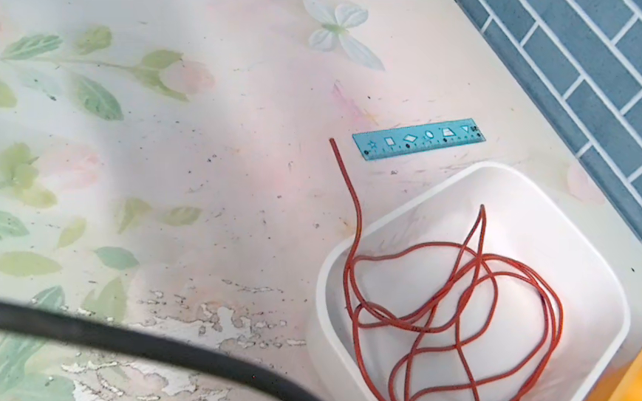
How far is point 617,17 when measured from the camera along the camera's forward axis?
558mm

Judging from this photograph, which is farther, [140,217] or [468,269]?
[468,269]

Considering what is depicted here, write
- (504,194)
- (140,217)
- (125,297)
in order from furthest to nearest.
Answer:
(504,194)
(140,217)
(125,297)

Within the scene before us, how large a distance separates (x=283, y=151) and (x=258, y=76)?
0.086 m

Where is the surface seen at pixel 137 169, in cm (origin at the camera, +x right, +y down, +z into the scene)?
(-13.7, -2.0, 37.8)

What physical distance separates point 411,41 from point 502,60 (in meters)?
0.171

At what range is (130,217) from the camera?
13.95 inches

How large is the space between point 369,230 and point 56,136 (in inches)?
9.37

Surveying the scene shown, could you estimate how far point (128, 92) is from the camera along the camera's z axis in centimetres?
41.6

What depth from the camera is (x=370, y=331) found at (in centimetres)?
36.0

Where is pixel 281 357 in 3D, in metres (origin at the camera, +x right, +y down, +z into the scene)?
(-0.026, 0.099, 0.332)

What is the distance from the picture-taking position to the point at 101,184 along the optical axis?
1.187ft

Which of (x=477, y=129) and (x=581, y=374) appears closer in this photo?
(x=581, y=374)

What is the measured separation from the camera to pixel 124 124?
1.304 feet

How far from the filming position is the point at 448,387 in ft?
1.153

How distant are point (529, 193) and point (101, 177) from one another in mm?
339

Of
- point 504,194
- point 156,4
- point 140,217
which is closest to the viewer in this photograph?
point 140,217

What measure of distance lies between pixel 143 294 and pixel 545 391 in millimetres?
285

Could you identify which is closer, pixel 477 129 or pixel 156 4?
pixel 156 4

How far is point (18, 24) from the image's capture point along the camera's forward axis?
419 mm

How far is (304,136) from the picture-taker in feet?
1.495

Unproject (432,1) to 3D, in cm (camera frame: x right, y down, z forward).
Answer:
(15.0, -24.6, 67.5)

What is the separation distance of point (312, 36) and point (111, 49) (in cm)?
20.4
